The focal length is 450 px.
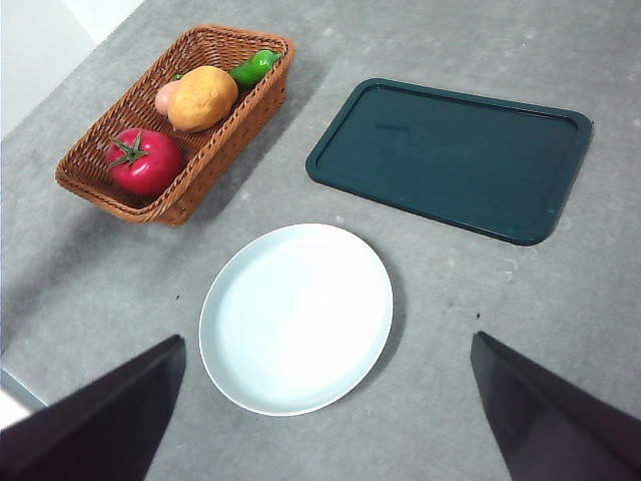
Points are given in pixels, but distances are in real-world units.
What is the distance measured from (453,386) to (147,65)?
0.67 m

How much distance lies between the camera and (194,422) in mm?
400

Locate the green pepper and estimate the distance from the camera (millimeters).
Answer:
(254, 67), 548 millimeters

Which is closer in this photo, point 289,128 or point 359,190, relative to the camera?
point 359,190

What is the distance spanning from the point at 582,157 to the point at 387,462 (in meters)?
0.33

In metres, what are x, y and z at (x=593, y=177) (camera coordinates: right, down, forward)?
(0.247, -0.057, 0.424)

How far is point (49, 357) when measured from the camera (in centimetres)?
47.9

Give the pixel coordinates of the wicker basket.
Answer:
(215, 125)

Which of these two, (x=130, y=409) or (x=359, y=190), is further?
(x=359, y=190)

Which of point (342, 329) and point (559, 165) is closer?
point (342, 329)

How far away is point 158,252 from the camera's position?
0.52 meters

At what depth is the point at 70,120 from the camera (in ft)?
2.31

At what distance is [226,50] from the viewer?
618 mm

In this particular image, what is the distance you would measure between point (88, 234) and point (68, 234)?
32 mm

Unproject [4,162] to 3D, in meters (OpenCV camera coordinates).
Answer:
(-0.497, -0.117, 0.694)

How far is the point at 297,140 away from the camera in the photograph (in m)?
0.55

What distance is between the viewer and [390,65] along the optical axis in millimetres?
579

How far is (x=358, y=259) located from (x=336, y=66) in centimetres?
30.5

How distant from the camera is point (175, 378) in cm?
11.5
